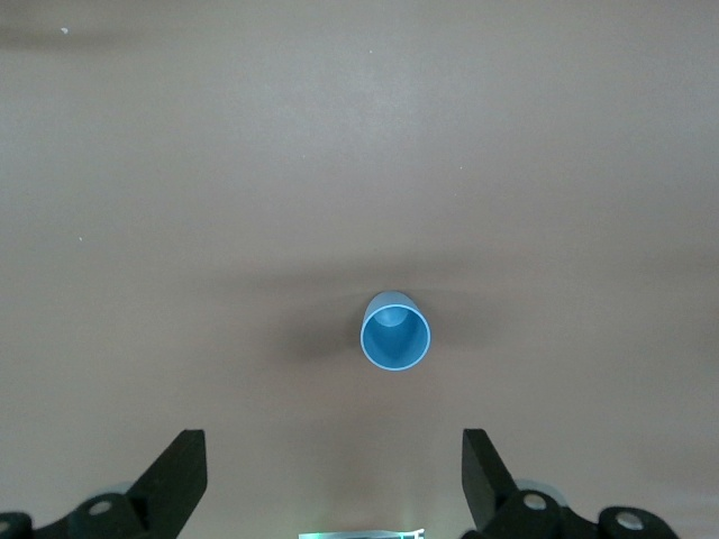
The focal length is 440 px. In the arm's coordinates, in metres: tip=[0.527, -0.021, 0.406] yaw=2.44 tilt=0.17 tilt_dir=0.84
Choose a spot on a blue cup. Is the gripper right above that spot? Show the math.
Blue cup: pixel (396, 337)
Where the gripper would land: (356, 240)
Error right in the picture ≈ 0.049 m
Error up in the picture ≈ -0.121 m
Picture right, in the arm's axes = (cos(yaw), sin(yaw)) = (cos(2.44), sin(2.44)) = (-0.764, 0.645)
Picture up, in the arm's axes = (-sin(yaw), cos(yaw)) = (-0.645, -0.764)
Move = error right × picture right + error up × picture up = 0.049 × (-0.764, 0.645) + (-0.121) × (-0.645, -0.764) = (0.041, 0.124) m
New position = tip + move = (0.527, -0.021) + (0.041, 0.124) = (0.568, 0.103) m
Distance to move = √(0.041² + 0.124²) = 0.131 m
Lined up (within 0.02 m)? 0.131 ≥ 0.02, so no
